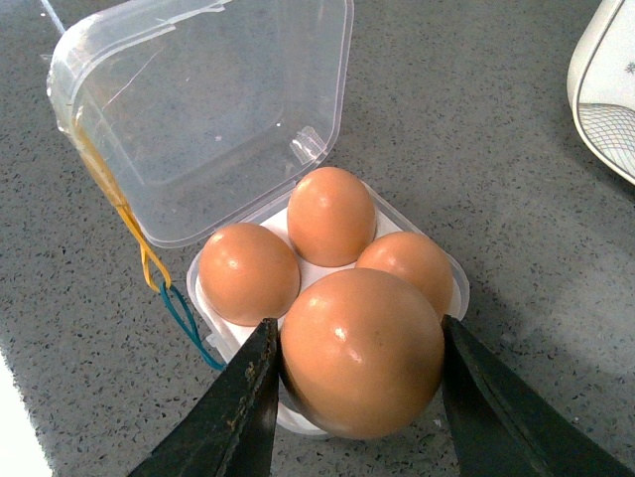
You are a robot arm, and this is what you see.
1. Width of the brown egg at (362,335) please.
3.6cm.
